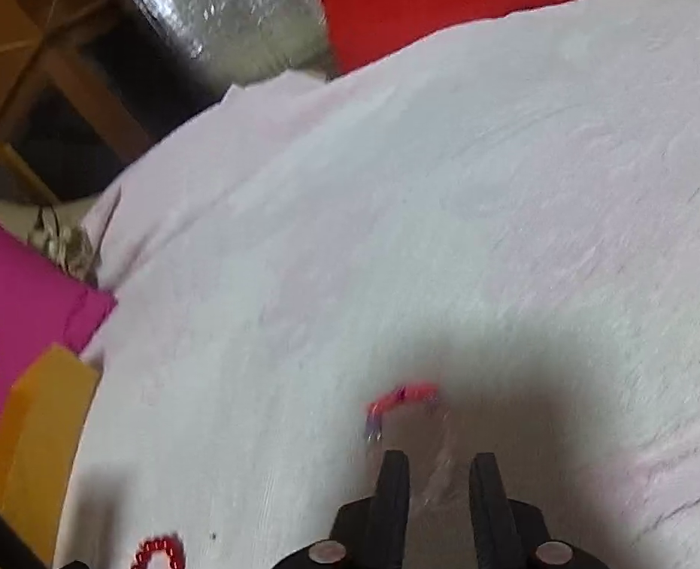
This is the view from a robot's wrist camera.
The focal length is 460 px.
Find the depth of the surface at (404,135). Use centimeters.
37.9
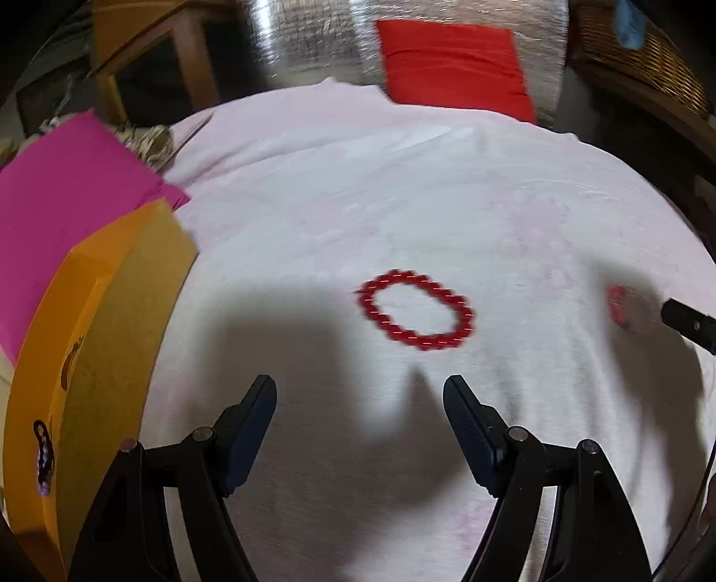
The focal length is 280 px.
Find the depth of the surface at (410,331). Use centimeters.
15.0
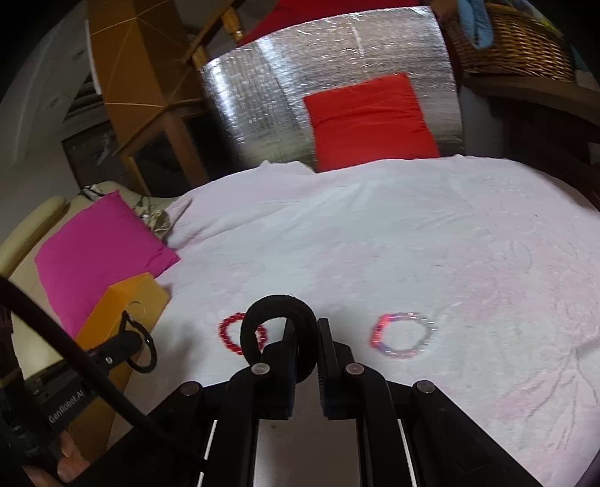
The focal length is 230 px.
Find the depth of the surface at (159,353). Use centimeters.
25.9
